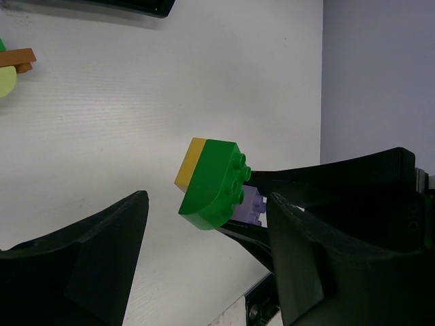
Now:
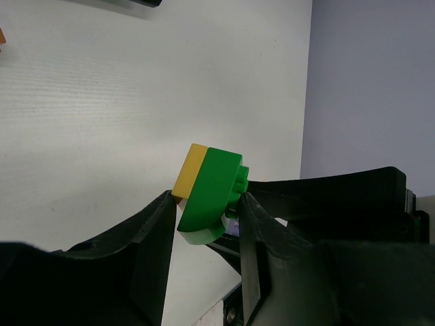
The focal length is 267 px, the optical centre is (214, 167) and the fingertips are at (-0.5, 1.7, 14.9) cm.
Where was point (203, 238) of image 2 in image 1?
[206, 222]
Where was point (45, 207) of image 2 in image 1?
[73, 204]
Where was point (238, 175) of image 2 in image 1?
[233, 161]
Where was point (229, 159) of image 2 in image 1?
[224, 148]
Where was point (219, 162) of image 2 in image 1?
[215, 151]
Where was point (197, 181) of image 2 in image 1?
[196, 170]
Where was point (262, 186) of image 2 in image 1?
[274, 175]
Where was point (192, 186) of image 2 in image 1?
[191, 174]
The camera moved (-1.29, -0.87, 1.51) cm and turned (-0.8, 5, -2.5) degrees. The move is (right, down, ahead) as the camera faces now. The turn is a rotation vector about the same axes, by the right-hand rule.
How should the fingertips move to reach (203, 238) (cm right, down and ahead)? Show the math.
In image 1: (206, 222)
Lens distortion: small
Without the rotation = (206, 222) rotated by (0.8, -5, 2.5) degrees = (180, 218)
Parallax in x = 180 - 203 = -23 px
Pixels from centre = 180 - 214 = -34 px
Depth = (focal length · move right - pixels from centre · move ahead) / parallax = (267 · (-1.29) - (-34) · 1.51) / (-23) = (-344.43 - (-51.34)) / (-23) = -293.09 / (-23) = 12.7 cm
Right of the camera = (x - centre x) · depth / focal length = (203 - 214) · 12.7 / 267 = -0.5 cm
Down from the camera = (y - centre y) · depth / focal length = (238 - 167) · 12.7 / 267 = 3.4 cm
From the fingertips = (right, down, depth) - fingertips = (-0.5, 3.4, 12.7) - (-0.5, 1.7, 14.9) = (0.0, 1.7, -2.2) cm
Is that point where the fingertips would close? maybe
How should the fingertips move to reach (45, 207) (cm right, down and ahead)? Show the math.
In image 1: (73, 204)
Lens distortion: small
Without the rotation = (73, 204) rotated by (0.8, -5, 2.5) degrees = (40, 195)
Parallax in y = 195 - 207 = -12 px
Pixels from centre = 195 - 167 = 28 px
Depth = (focal length · move down - pixels from centre · move ahead) / parallax = (267 · (-0.87) - 28 · 1.51) / (-12) = (-232.29 - 42.28) / (-12) = -274.57 / (-12) = 22.9 cm
Right of the camera ≈ -14.8 cm
Down from the camera ≈ 3.5 cm
From the fingertips = (right, down, depth) - fingertips = (-14.8, 3.5, 22.9) - (-0.5, 1.7, 14.9) = (-14.3, 1.8, 8.0) cm
Is that point where the fingertips would close? no
